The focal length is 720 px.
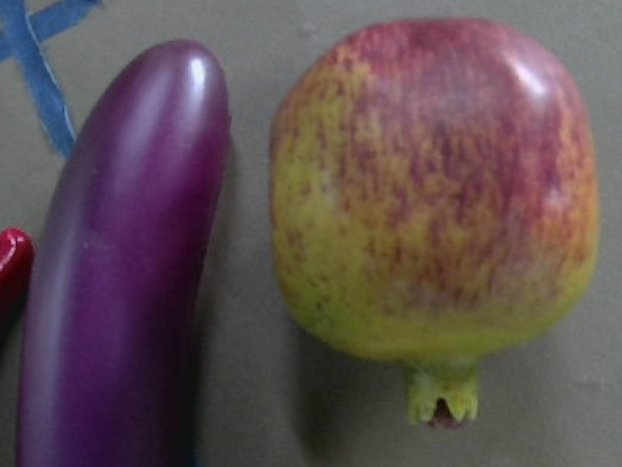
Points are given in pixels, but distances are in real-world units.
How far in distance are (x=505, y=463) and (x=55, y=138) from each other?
0.526 feet

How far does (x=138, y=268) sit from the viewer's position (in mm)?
171

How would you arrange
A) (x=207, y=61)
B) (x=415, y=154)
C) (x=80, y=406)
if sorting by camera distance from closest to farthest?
(x=415, y=154) → (x=80, y=406) → (x=207, y=61)

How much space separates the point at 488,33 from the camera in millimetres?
145

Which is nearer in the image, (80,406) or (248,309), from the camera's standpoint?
(80,406)

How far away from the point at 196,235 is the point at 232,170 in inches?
1.47

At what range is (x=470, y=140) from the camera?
135 millimetres

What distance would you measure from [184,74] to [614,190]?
0.390 ft

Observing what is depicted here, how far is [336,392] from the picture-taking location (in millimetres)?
198

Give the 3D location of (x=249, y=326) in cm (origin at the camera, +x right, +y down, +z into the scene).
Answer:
(-1.7, 2.7, 20.4)

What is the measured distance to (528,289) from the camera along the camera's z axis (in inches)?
5.44

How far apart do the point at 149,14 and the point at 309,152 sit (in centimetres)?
10.9

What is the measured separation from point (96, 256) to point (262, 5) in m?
0.10

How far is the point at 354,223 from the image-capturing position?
0.14 meters

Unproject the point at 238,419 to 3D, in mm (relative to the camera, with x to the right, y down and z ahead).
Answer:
(-20, 52, 199)

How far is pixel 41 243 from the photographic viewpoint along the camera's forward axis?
18.1 cm

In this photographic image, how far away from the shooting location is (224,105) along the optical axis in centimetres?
19.4

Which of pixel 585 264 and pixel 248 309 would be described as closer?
pixel 585 264

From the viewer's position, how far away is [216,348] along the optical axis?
20.4 cm

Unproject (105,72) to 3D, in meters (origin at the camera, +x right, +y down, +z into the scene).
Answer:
(-0.063, -0.050, 0.223)

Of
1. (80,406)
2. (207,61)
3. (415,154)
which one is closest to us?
(415,154)

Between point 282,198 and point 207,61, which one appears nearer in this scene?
point 282,198
